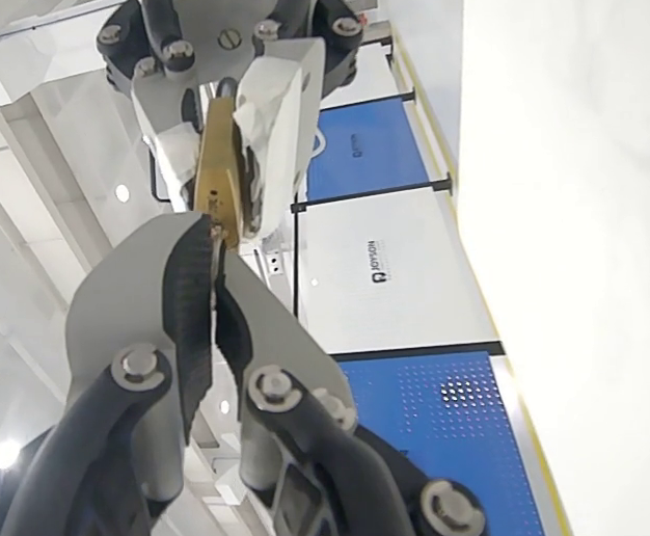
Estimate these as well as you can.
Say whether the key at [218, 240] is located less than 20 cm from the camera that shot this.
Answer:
Yes.
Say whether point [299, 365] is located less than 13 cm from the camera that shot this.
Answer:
Yes.
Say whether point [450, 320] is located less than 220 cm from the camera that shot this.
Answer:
No.
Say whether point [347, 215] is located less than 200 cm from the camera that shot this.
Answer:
No.
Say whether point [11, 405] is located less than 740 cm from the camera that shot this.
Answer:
Yes.
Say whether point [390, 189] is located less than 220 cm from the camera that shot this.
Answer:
No.
